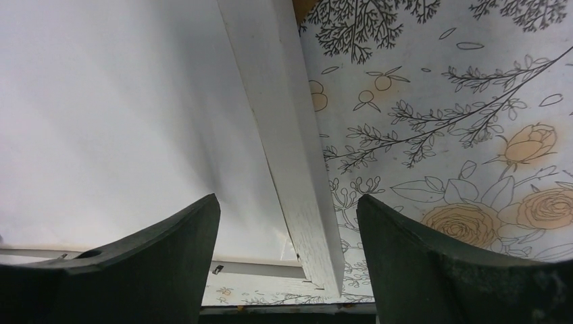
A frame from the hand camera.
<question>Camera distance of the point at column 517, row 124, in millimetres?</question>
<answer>119 mm</answer>
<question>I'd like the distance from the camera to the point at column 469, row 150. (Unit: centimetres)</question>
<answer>13.1 cm</answer>
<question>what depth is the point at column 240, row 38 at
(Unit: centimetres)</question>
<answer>10.2 cm</answer>
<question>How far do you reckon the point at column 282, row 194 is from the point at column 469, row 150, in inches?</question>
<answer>3.4 in</answer>
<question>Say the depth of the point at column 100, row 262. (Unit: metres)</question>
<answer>0.065 m</answer>
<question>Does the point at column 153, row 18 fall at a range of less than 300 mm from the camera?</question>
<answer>Yes</answer>
